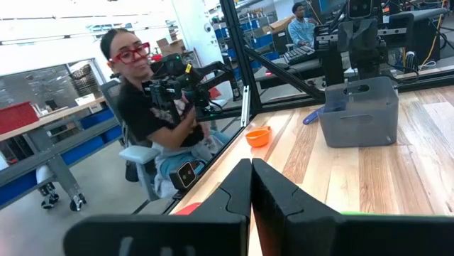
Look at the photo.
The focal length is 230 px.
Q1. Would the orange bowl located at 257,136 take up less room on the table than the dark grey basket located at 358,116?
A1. Yes

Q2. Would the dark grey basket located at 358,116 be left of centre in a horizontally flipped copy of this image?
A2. Yes

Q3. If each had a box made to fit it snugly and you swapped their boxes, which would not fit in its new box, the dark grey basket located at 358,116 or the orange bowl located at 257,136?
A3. The dark grey basket

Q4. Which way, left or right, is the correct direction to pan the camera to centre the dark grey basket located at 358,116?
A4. Right

